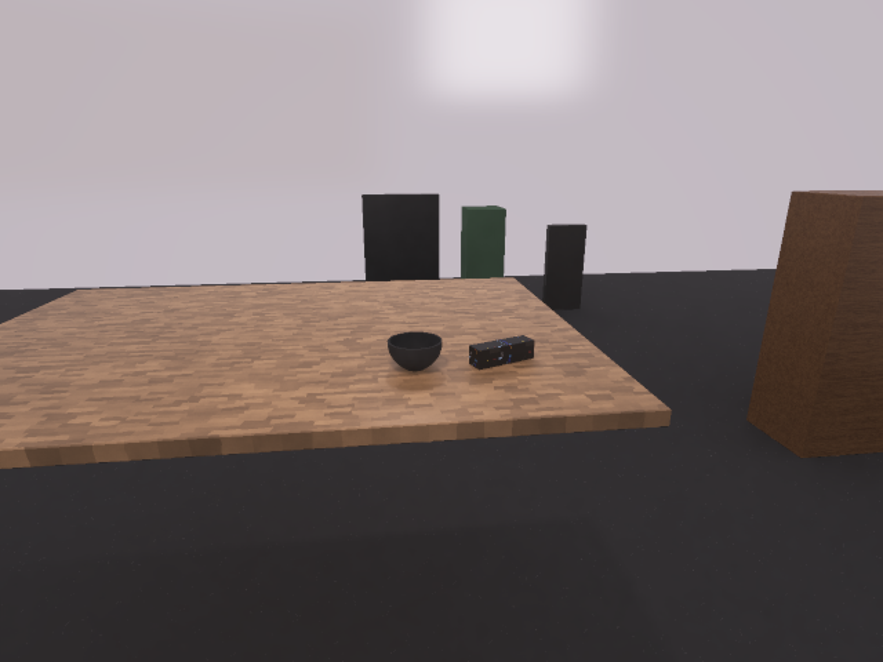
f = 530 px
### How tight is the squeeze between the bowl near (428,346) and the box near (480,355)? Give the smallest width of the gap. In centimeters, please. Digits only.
5

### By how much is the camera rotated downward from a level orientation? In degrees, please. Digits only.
18

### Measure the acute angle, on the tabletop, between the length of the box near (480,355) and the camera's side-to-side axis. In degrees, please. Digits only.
29

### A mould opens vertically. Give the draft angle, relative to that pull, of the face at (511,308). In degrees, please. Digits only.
90

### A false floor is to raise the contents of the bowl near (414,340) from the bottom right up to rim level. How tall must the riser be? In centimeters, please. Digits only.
5

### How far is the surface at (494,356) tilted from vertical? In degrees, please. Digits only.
1

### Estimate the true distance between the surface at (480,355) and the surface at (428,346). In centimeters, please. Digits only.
10

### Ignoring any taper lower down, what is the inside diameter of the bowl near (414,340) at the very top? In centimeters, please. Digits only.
9

